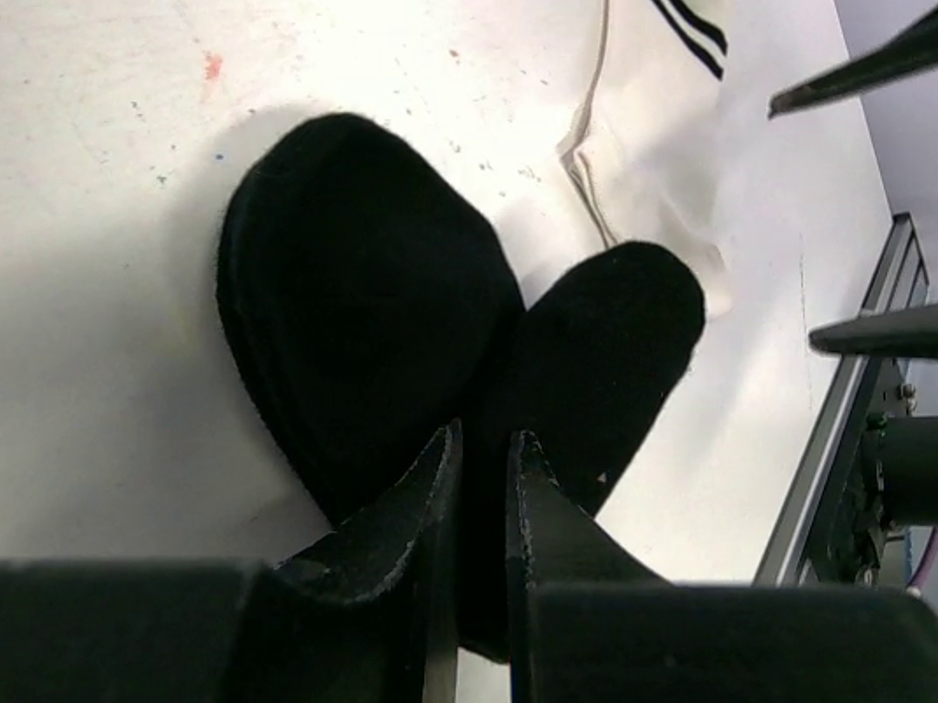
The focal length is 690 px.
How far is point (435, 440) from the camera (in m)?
0.132
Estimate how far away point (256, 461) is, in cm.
13.4
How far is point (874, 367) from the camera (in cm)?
43.3
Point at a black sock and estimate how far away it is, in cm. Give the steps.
Pixel: (591, 367)
Opposite edges: (480, 397), (617, 479)
Size in the image = √((617 - 480)² + (479 - 397)²) = 160 px
Physical size ≈ 3.6 cm
Depth = focal length · physical size / size in the image = 690 · 3.6 / 160 = 15.5 cm
